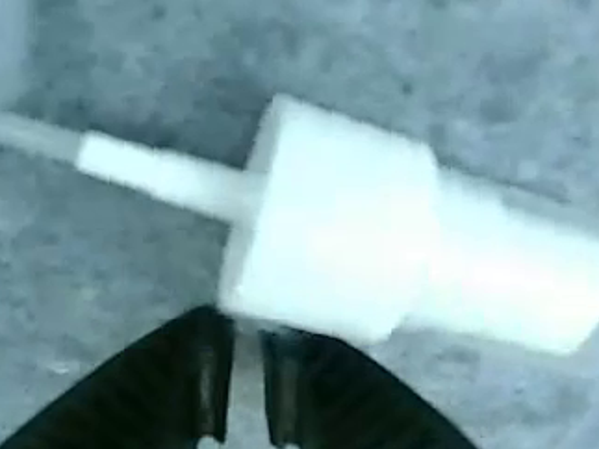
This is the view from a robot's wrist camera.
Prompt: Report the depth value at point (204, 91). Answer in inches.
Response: Around 3.7in.

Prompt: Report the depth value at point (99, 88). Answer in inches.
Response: Around 3.8in.

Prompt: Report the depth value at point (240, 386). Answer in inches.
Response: Around 4.9in.

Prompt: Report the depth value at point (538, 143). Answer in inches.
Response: Around 3.7in.

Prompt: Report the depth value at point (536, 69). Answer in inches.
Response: Around 3.4in.

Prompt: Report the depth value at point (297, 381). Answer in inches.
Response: Around 4.4in.

